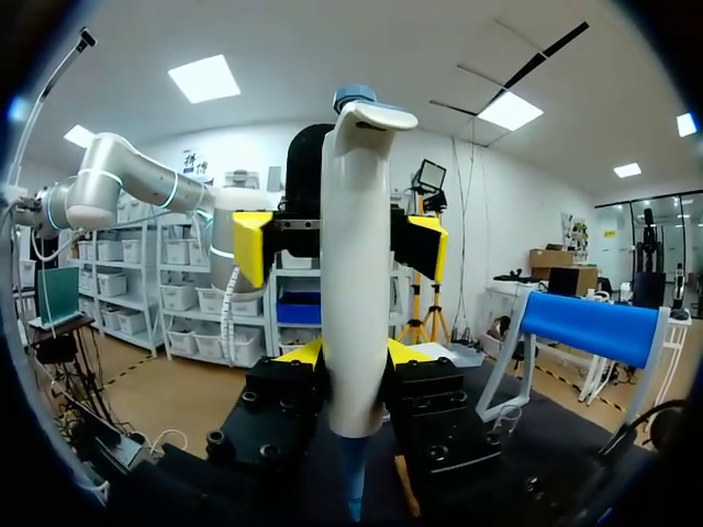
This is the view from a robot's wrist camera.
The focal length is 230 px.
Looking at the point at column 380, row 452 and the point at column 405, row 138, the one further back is the point at column 405, row 138.
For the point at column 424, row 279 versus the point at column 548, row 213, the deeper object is the point at column 548, row 213.
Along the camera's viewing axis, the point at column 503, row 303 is 2.51m out.
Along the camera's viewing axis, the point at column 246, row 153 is 2.20m out.
